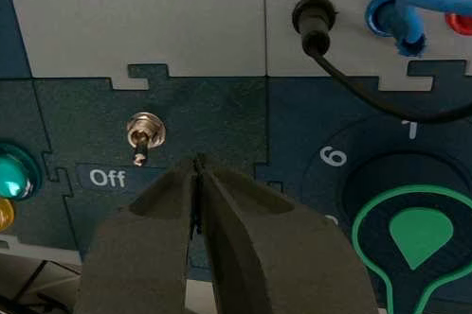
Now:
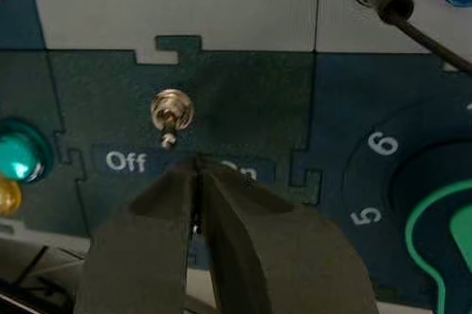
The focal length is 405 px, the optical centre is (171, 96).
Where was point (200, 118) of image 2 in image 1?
[171, 137]
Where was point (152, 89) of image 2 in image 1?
[126, 112]
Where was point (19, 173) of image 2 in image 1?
[12, 191]
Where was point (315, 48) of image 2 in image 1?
[267, 73]
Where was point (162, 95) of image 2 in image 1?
[136, 117]
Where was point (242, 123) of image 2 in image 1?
[208, 141]
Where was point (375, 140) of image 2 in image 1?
[326, 153]
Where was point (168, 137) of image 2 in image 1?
[139, 156]
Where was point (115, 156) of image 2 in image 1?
[97, 173]
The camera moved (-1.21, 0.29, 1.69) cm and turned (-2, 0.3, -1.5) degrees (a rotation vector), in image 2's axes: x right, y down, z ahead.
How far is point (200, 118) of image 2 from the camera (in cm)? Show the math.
Match in image 1: (171, 137)
Lens distortion: small
With the camera's turn undone = (171, 137) rotated by (2, -0.3, 1.5) degrees = (168, 123)
Shift in x = 168 - 200 = -32 px
Pixels from centre = 168 - 171 = -3 px
Depth = (focal length * move right - pixels from centre * move ahead) / shift = (405 * (-1.21) - (-3) * 1.69) / (-32) = (-490.05 - (-5.07)) / (-32) = -484.98 / (-32) = 15.2 cm
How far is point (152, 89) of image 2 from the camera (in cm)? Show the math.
Match in image 1: (126, 112)
Lens distortion: small
With the camera's turn undone = (126, 112) rotated by (2, -0.3, 1.5) degrees = (124, 97)
Shift in x = 124 - 152 = -28 px
Pixels from centre = 124 - 171 = -47 px
Depth = (focal length * move right - pixels from centre * move ahead) / shift = (405 * (-1.21) - (-47) * 1.69) / (-28) = (-490.05 - (-79.43)) / (-28) = -410.62 / (-28) = 14.7 cm
